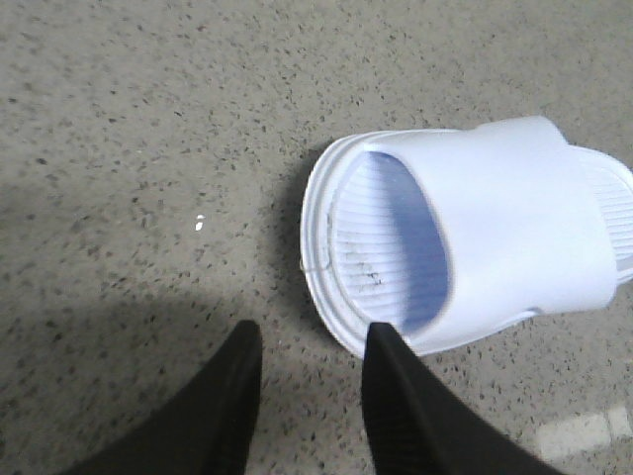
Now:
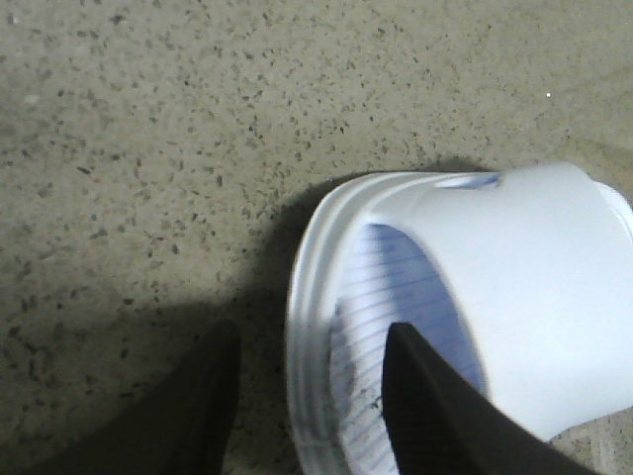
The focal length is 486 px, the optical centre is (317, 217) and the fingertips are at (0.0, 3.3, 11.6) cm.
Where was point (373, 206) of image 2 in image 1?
[370, 140]
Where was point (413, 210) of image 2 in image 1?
[401, 141]
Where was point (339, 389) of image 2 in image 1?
[339, 253]
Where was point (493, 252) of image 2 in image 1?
[463, 168]
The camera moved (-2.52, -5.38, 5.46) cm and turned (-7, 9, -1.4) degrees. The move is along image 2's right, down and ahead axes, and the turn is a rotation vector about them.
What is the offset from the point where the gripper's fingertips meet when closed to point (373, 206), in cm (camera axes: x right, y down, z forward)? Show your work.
Same point in image 1: (370, 140)
Lens distortion: small
Without the rotation = (370, 140) rotated by (7, -9, 1.4) degrees = (296, 78)
Shift in y = 78 − 206 = -128 px
Pixels from centre = 78 − 217 = -139 px
Depth = (focal length × move down − pixels from centre × move ahead) ÷ shift = (486 × (-5.38) − (-139) × 5.46) ÷ (-128) = (-2614.68 − (-758.94)) ÷ (-128) = -1855.74 ÷ (-128) = 14.5 cm
Right of the camera = (x − centre x) × depth ÷ focal length = (373 − 317) × 14.5 ÷ 486 = 1.7 cm
Down from the camera = (y − centre y) × depth ÷ focal length = (206 − 217) × 14.5 ÷ 486 = -0.3 cm
From the fingertips = (right, down, depth) − fingertips = (1.7, -0.3, 14.5) − (0.0, 3.3, 11.6) = (1.7, -3.6, 2.9) cm
Between the fingers? no
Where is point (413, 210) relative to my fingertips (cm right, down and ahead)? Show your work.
Same point in image 1: (401, 141)
Lens distortion: small
Without the rotation = (401, 141) rotated by (7, -9, 1.4) degrees = (328, 81)
Shift in y = 81 − 210 = -129 px
Pixels from centre = 81 − 217 = -136 px
Depth = (focal length × move down − pixels from centre × move ahead) ÷ shift = (486 × (-5.38) − (-136) × 5.46) ÷ (-129) = (-2614.68 − (-742.56)) ÷ (-129) = -1872.12 ÷ (-129) = 14.5 cm
Right of the camera = (x − centre x) × depth ÷ focal length = (413 − 317) × 14.5 ÷ 486 = 2.9 cm
Down from the camera = (y − centre y) × depth ÷ focal length = (210 − 217) × 14.5 ÷ 486 = -0.2 cm
From the fingertips = (right, down, depth) − fingertips = (2.9, -0.2, 14.5) − (0.0, 3.3, 11.6) = (2.9, -3.5, 2.9) cm
Between the fingers? no
